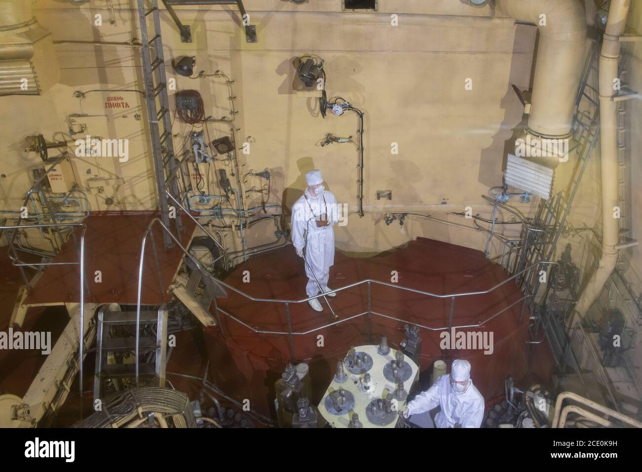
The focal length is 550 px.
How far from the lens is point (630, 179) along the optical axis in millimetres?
6512

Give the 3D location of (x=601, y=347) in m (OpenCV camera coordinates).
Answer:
(3.58, 1.42, 7.03)

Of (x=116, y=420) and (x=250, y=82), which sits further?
(x=250, y=82)

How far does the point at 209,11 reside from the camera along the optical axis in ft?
22.3

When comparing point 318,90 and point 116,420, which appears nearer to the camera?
point 116,420

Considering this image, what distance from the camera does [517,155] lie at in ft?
24.3

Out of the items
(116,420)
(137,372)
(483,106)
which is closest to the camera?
(116,420)

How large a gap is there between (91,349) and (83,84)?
3.43m

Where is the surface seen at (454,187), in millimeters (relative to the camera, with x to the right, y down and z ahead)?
(1975, -712, 8141)

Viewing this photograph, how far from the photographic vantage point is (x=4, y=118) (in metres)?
7.45

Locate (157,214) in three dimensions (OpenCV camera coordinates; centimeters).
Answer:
(-245, -32, 823)

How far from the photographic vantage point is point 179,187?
7926mm

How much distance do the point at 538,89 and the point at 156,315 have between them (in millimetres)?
5339

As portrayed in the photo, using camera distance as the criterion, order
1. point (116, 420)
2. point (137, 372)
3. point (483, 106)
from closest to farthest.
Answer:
point (116, 420)
point (137, 372)
point (483, 106)

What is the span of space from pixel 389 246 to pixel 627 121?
3694mm

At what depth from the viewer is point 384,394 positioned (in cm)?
554

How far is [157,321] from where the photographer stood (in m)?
6.63

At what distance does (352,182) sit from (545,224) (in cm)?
288

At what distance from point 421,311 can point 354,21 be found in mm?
3805

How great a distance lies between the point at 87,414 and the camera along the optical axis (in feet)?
21.9

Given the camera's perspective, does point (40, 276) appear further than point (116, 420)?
Yes

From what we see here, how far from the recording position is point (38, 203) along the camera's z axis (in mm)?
8125

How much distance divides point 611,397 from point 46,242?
8213 millimetres
